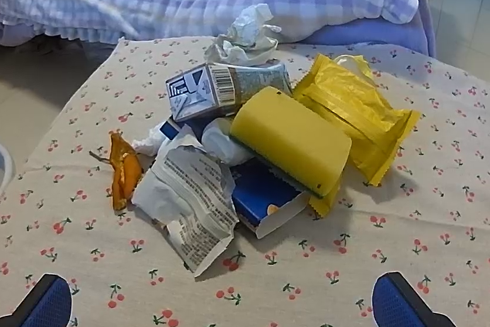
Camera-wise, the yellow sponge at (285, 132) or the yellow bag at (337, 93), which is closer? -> yellow sponge
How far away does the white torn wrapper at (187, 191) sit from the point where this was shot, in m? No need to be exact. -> 0.27
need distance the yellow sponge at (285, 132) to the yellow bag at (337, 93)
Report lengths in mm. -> 96
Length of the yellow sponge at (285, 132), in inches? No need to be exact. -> 3
